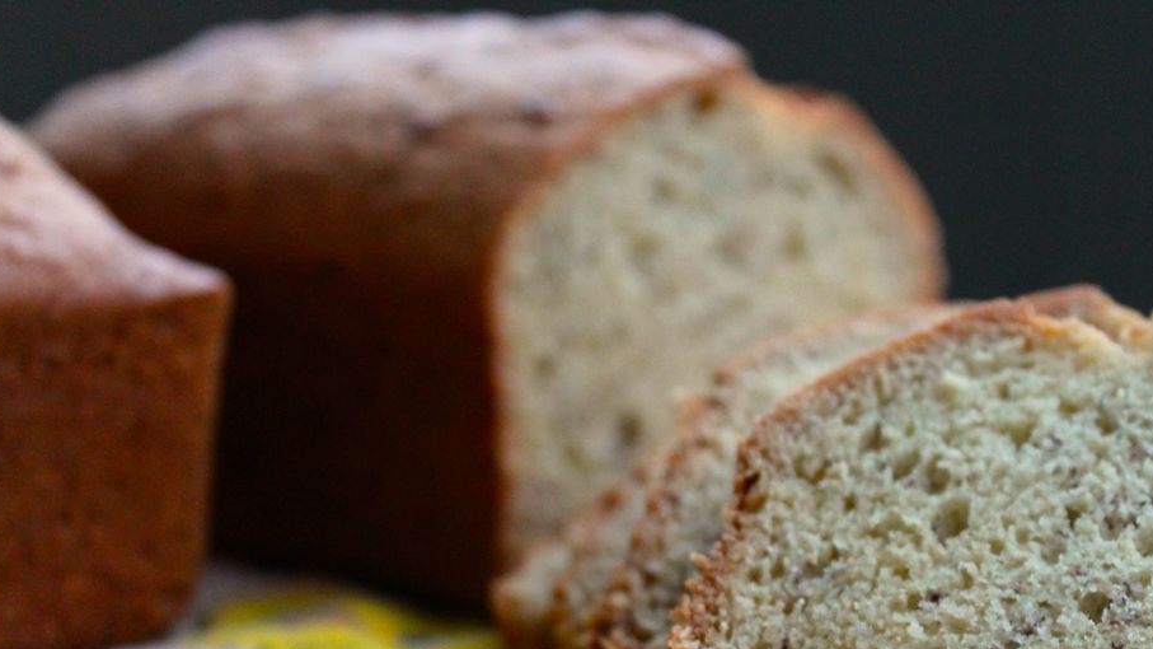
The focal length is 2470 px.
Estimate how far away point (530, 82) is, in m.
0.507
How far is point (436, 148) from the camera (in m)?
0.498
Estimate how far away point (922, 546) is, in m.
0.381
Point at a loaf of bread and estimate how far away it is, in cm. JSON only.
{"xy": [483, 261], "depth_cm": 48.6}
